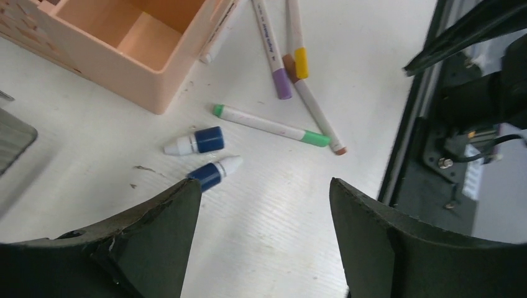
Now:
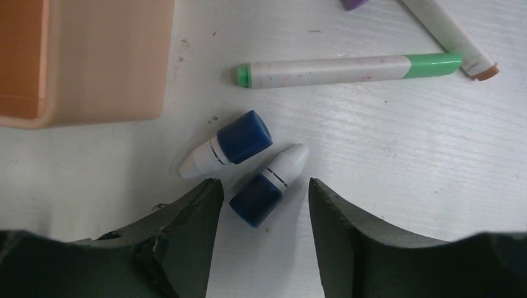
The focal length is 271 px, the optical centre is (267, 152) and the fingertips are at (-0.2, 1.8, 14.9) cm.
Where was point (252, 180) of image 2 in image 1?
[207, 165]
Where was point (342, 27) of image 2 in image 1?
[274, 105]
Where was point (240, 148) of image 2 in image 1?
[207, 142]
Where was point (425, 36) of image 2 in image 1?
[314, 124]
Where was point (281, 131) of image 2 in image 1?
[230, 145]
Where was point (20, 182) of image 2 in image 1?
[51, 121]
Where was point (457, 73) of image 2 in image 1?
[327, 147]
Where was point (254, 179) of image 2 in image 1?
[208, 165]
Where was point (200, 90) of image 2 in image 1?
[191, 109]
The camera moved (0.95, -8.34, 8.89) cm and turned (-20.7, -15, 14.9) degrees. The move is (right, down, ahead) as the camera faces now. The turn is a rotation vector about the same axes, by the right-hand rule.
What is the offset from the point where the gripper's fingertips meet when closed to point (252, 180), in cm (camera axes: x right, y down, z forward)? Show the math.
Same point in image 1: (207, 165)
Lens distortion: small
With the camera's turn undone = (207, 165) rotated by (20.7, 15, -14.9) degrees = (270, 72)
Disparity in y = 72 - 180 = -108 px
Pixels from centre = 72 - 152 = -80 px
Depth = (focal length × move down - pixels from centre × move ahead) / disparity = (271 × (-8.34) - (-80) × 8.89) / (-108) = (-2260.14 - (-711.2)) / (-108) = -1548.94 / (-108) = 14.3 cm
Right of the camera = (x - centre x) × depth / focal length = (252 - 267) × 14.3 / 271 = -0.8 cm
Down from the camera = (y - centre y) × depth / focal length = (180 - 152) × 14.3 / 271 = 1.5 cm
From the fingertips = (right, down, depth) - fingertips = (-0.8, 1.5, 14.3) - (-0.2, 1.8, 14.9) = (-0.6, -0.3, -0.6) cm
If I closed now, would that point be between the fingertips? yes
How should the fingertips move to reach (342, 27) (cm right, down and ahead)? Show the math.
Same point in image 1: (274, 105)
Lens distortion: small
With the camera's turn undone = (274, 105) rotated by (20.7, 15, -14.9) degrees = (324, -22)
Disparity in y = -22 - 27 = -49 px
Pixels from centre = -22 - 152 = -174 px
Depth = (focal length × move down - pixels from centre × move ahead) / disparity = (271 × (-8.34) - (-174) × 8.89) / (-49) = (-2260.14 - (-1546.86)) / (-49) = -713.28 / (-49) = 14.6 cm
Right of the camera = (x - centre x) × depth / focal length = (342 - 267) × 14.6 / 271 = 4.0 cm
Down from the camera = (y - centre y) × depth / focal length = (27 - 152) × 14.6 / 271 = -6.7 cm
From the fingertips = (right, down, depth) - fingertips = (4.0, -6.7, 14.6) - (-0.2, 1.8, 14.9) = (4.2, -8.5, -0.3) cm
If I closed now, would that point be between the fingertips? no
